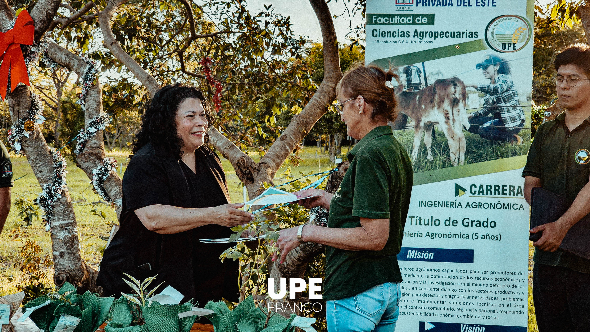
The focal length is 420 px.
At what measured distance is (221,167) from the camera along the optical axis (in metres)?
2.57

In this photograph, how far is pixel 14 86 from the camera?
2.60 metres

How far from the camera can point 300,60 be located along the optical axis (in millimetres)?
4285

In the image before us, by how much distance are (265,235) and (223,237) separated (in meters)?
0.64

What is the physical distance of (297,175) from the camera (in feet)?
37.1

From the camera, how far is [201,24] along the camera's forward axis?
5230 mm

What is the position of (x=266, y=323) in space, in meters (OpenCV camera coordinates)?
(-0.08, 0.47, 1.24)

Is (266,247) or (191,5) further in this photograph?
(191,5)

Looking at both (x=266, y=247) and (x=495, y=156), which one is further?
(x=495, y=156)

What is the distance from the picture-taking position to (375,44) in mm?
2711

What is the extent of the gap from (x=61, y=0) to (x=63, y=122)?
9.42 metres

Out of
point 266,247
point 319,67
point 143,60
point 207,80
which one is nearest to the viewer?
point 266,247

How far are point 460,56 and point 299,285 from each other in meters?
1.82

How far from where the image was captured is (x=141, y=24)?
4.83m

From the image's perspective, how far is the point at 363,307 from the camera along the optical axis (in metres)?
1.58

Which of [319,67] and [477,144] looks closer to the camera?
[477,144]

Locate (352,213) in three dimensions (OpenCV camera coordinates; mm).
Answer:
(203, 168, 1484)

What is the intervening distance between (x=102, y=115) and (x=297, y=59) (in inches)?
80.3

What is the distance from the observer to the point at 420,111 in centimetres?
270

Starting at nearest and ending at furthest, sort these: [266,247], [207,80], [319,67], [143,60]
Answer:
1. [266,247]
2. [207,80]
3. [143,60]
4. [319,67]

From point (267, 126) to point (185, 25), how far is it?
5.36ft

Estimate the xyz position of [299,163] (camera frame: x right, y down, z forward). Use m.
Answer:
(0.05, -0.02, 4.39)

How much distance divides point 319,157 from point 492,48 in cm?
1927
